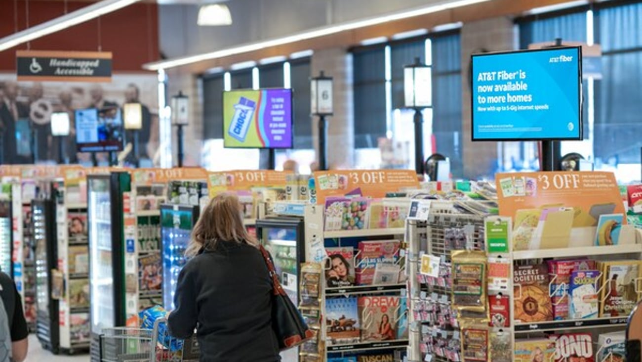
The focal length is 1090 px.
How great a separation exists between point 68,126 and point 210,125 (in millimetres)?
3596

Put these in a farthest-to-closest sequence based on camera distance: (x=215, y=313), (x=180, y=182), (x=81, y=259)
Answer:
(x=81, y=259) > (x=180, y=182) > (x=215, y=313)

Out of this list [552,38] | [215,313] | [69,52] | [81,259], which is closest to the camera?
[215,313]

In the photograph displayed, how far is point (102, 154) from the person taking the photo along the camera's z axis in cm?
2617

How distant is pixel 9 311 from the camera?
517 centimetres

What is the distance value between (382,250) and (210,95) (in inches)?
756

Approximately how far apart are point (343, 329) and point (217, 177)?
2.44 m

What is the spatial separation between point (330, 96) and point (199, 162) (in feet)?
29.7

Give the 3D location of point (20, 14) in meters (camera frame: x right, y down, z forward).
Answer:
(-6.84, -3.79, 24.94)

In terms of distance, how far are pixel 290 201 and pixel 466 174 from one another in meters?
7.92

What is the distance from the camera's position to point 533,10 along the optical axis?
15250 millimetres

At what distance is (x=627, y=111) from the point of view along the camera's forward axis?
46.1 ft

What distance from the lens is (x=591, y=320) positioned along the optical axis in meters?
5.62

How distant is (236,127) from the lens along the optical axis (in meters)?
12.0

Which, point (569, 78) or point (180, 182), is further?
point (180, 182)

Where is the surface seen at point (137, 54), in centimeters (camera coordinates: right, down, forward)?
(-443, -304, 2633)

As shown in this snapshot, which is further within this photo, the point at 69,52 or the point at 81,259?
the point at 69,52

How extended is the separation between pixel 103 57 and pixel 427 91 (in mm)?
8136

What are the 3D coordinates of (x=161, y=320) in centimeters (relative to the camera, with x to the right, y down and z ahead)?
(-82, 71, 559)

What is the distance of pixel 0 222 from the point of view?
12906 millimetres

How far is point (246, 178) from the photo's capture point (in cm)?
937

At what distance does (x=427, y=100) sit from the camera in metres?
12.7

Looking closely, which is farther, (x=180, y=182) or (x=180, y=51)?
(x=180, y=51)
